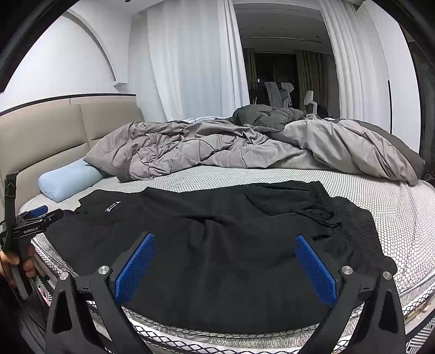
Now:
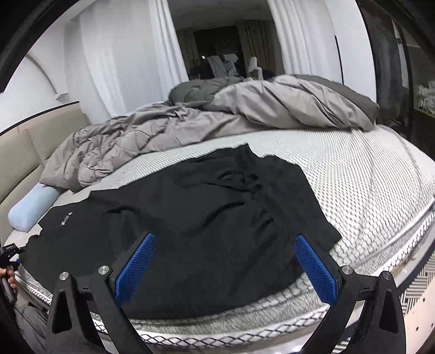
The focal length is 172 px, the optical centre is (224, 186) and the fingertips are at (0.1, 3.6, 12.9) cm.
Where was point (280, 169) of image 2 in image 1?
[352, 211]
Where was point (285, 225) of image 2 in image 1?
[362, 258]
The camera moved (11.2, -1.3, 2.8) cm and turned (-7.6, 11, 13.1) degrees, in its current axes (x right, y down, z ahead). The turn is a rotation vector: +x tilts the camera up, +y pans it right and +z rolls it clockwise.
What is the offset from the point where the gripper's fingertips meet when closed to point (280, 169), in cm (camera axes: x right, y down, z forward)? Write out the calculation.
In image 1: (352, 211)
Lens distortion: too large to triangulate
Depth by eye ~ 30.5 cm
Right of the camera ~ 10.4 cm
Down from the camera ~ -3.1 cm
From the fingertips = (right, down, depth) - fingertips = (10.4, -3.1, 30.5) - (0.1, 3.6, 12.9) = (10.3, -6.7, 17.6) cm
Between the fingers? no
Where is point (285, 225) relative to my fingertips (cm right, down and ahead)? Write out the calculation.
In image 1: (362, 258)
Lens distortion: too large to triangulate
Depth by eye ~ 19.4 cm
Right of the camera ~ 7.4 cm
Down from the camera ~ 4.7 cm
From the fingertips = (right, down, depth) - fingertips = (7.4, 4.7, 19.4) - (0.1, 3.6, 12.9) = (7.3, 1.1, 6.5) cm
Between the fingers? no
